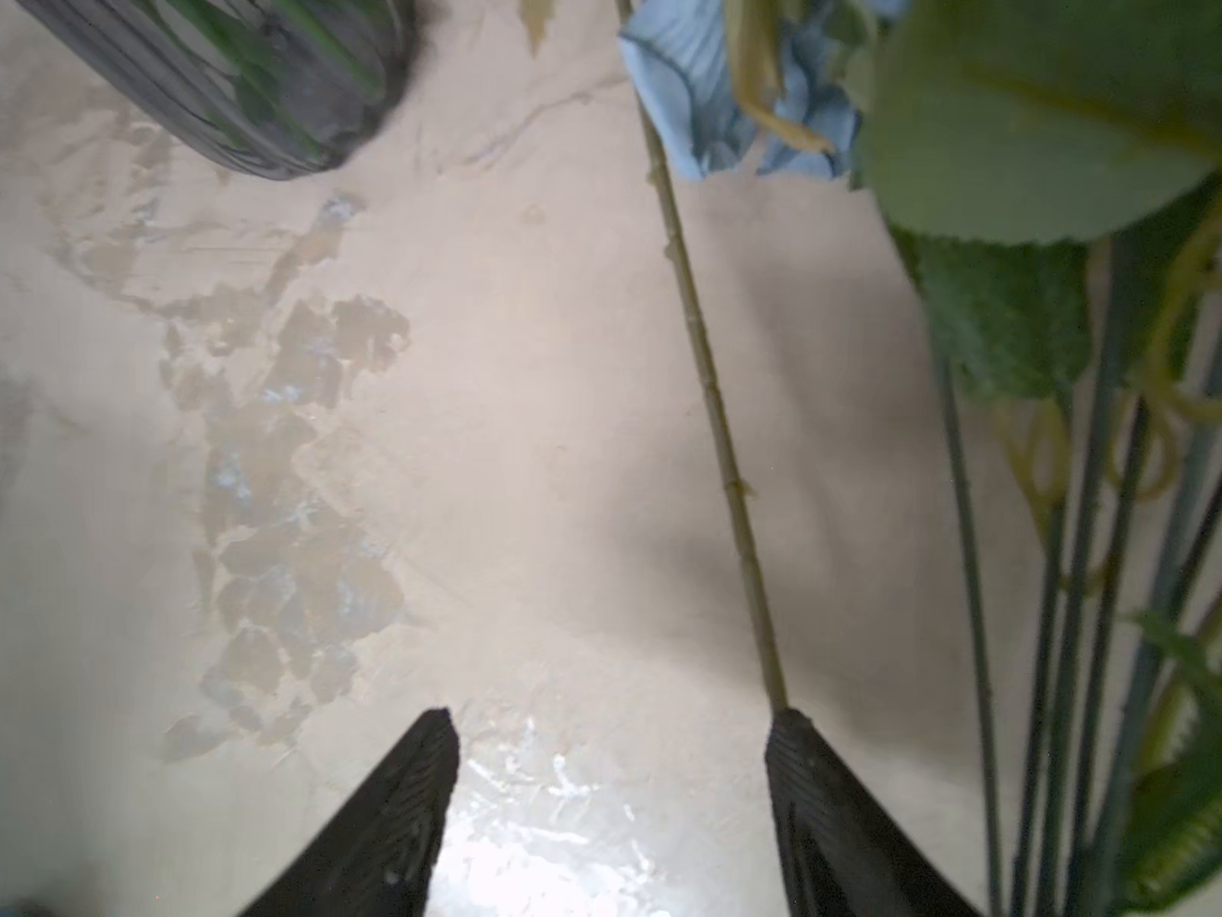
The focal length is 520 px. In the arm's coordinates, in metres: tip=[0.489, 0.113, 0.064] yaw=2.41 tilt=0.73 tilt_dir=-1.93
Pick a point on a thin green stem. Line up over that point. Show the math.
Thin green stem: pixel (978, 616)
Going straight down, the gripper lands at: (664, 696)
Error right in the picture ≈ 0.073 m
Error up in the picture ≈ 0.022 m
Picture right, in the arm's axes = (cos(yaw), sin(yaw)) = (cos(2.41), sin(2.41)) = (-0.744, 0.668)
Picture up, in the arm's axes = (-sin(yaw), cos(yaw)) = (-0.668, -0.744)
Move = error right * picture right + error up * picture up = 0.073 * (-0.744, 0.668) + 0.022 * (-0.668, -0.744) = (-0.069, 0.032) m
Goal = tip + move = (0.489, 0.113) + (-0.069, 0.032) = (0.420, 0.145) m
Distance to move = sqrt((-0.069)^2 + 0.032^2) = 0.076 m
Lined up before moving (within 0.02 m)? 0.076 >= 0.02, so no
